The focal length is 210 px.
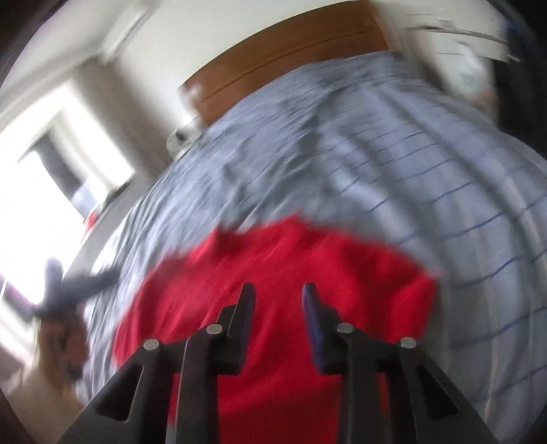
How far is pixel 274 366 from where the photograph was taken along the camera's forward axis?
15.4 cm

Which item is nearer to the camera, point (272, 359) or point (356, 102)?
point (272, 359)

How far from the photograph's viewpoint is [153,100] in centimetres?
162.3

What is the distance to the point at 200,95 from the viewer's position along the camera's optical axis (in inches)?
58.14

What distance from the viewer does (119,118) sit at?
4.866 ft

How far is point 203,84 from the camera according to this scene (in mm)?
1392

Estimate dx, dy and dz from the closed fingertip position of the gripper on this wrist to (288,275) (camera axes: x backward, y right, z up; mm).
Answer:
(-90, 12, -6)

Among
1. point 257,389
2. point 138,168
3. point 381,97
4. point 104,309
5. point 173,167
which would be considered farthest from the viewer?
point 138,168

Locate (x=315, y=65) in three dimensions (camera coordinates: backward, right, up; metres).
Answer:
(-0.960, 0.241, 1.034)

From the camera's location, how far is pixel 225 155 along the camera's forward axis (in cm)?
70.5

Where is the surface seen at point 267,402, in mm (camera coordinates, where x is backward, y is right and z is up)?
(-132, -6, -137)

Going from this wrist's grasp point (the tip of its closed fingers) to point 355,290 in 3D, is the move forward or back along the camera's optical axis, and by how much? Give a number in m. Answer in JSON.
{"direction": "forward", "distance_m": 0.040}

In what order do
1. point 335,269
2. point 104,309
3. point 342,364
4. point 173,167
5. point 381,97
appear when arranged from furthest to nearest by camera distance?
point 173,167 > point 381,97 > point 104,309 > point 335,269 > point 342,364

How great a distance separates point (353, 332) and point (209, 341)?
0.058 metres

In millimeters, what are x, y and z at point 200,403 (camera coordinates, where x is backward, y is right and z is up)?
(-43, -22, -48)

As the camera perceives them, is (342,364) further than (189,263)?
No

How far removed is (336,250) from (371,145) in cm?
24.1

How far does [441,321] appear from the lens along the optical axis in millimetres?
118

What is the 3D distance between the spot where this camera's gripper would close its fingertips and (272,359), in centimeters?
7.6

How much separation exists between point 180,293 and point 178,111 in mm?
2133

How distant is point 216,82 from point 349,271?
1830mm

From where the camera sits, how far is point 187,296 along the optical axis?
26.0 cm

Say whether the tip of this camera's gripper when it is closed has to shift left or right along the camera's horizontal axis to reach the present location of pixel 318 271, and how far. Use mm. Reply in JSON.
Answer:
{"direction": "right", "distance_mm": 40}

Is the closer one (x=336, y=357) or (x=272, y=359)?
(x=336, y=357)

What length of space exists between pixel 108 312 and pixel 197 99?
1.833m

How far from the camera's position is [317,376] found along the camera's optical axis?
0.435 feet

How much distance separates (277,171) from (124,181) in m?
2.296
